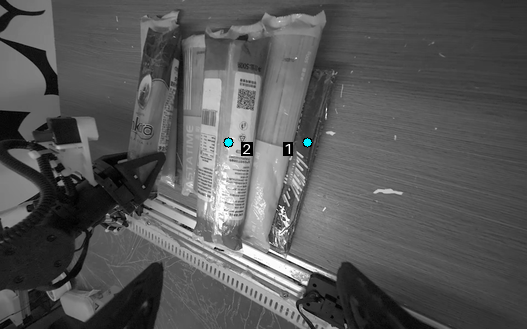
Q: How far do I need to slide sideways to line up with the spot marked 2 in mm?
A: 39 millimetres left
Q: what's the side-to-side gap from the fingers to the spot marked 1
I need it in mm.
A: 73 millimetres right
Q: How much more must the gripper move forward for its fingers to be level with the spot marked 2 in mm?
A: 174 millimetres
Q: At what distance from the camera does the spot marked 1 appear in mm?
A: 266 millimetres
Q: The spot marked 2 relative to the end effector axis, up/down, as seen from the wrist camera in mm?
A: 2 millimetres up
